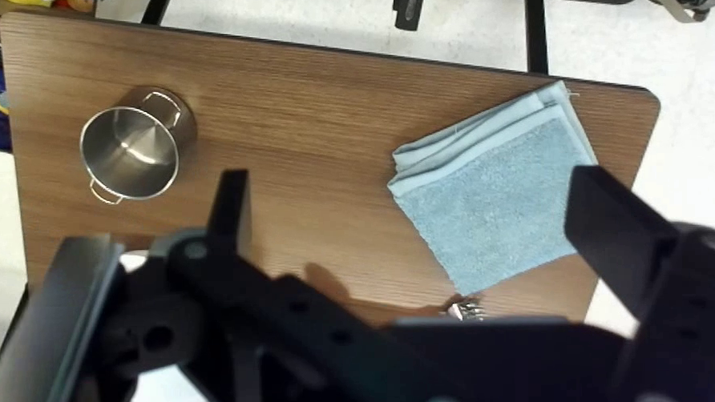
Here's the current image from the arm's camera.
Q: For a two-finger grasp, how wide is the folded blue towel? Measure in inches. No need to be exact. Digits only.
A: 7
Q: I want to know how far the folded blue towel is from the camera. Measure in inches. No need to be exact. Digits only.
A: 21
